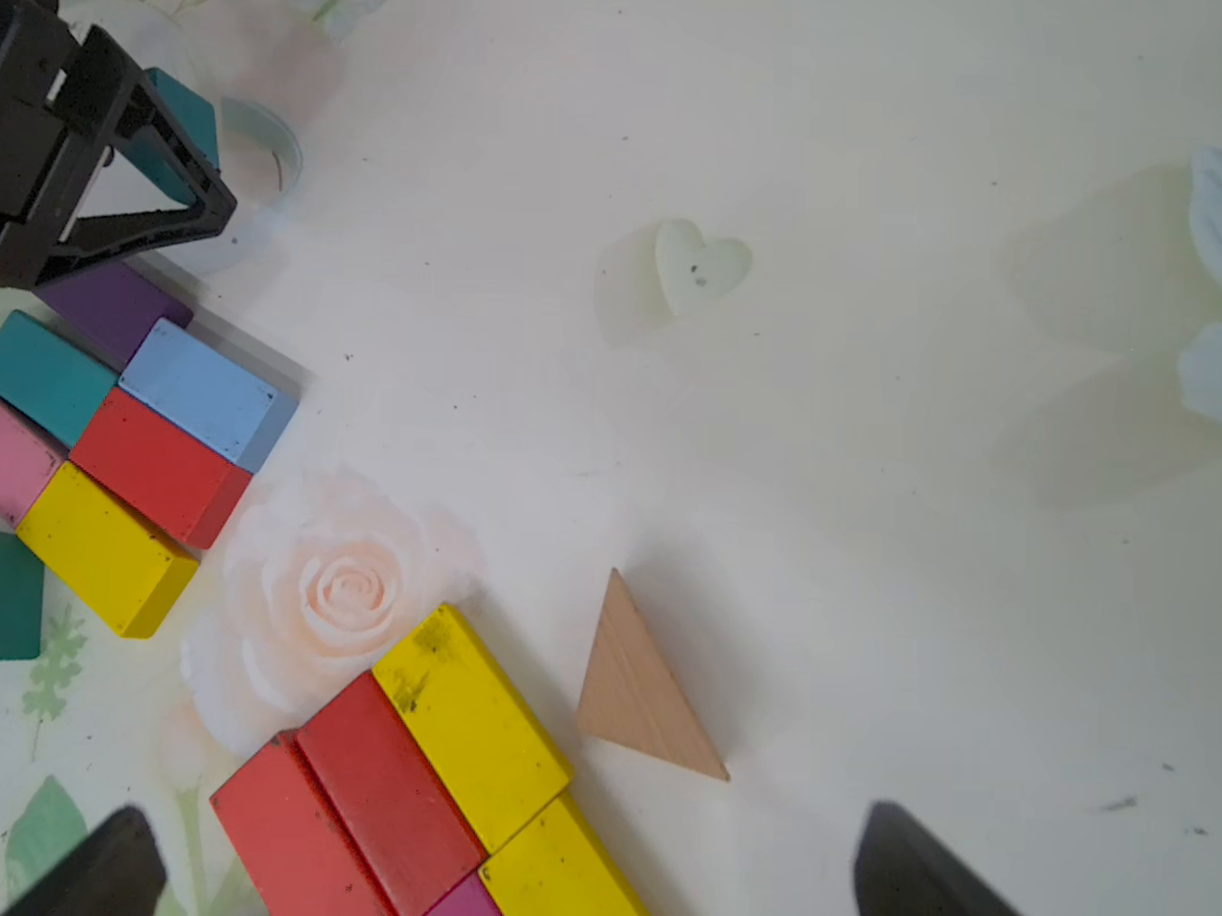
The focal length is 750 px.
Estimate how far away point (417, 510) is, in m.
0.25
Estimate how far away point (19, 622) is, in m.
0.26
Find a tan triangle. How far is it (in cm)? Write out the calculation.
Pixel: (639, 711)
Opposite edges: (578, 726), (673, 674)
Size in pixels = √((673 − 578)² + (726 − 674)²) = 108 px
Physical size ≈ 2.8 cm
Distance = focal length × physical size ÷ size in pixels = 750 × 2.8 ÷ 108 = 19.4 cm
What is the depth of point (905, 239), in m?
0.25
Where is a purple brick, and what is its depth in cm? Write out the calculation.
Pixel: (109, 301)
Opposite edges: (83, 336), (142, 276)
Size in pixels = √((142 − 83)² + (336 − 276)²) = 84 px
Physical size ≈ 3.1 cm
Distance = focal length × physical size ÷ size in pixels = 750 × 3.1 ÷ 84 = 27.7 cm
